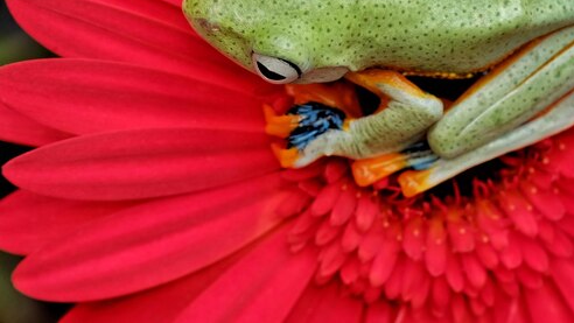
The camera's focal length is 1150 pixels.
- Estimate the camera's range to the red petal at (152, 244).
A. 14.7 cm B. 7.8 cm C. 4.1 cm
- A
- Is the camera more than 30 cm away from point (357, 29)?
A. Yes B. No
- B
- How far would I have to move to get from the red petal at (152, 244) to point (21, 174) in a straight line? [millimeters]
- 19 mm
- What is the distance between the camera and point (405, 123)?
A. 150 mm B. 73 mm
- A
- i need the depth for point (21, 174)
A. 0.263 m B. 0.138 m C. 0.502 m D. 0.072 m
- B
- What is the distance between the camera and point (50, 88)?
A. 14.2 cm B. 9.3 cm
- A
